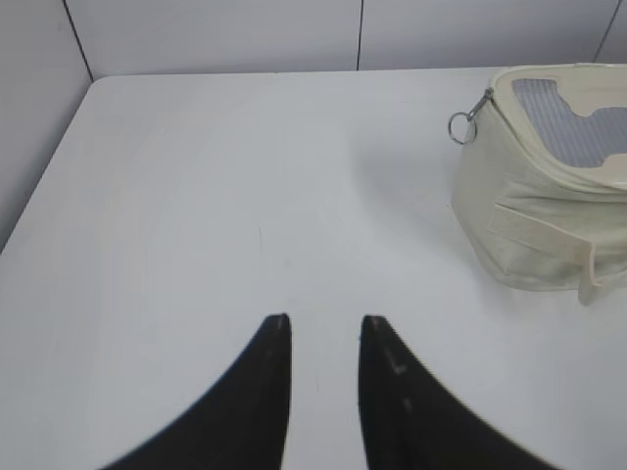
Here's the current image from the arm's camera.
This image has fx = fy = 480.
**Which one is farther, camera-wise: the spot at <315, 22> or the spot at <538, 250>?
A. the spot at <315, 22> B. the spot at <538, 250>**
A

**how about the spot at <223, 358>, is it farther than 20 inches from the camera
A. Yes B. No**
B

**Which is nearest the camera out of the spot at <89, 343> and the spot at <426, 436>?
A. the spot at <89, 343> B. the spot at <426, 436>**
B

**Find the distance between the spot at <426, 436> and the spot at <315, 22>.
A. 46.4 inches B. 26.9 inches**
B

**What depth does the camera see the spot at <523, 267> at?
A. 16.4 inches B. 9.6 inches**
A

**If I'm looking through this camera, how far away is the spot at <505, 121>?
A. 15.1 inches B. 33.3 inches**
A

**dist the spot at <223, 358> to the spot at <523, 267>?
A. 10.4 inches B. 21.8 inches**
A

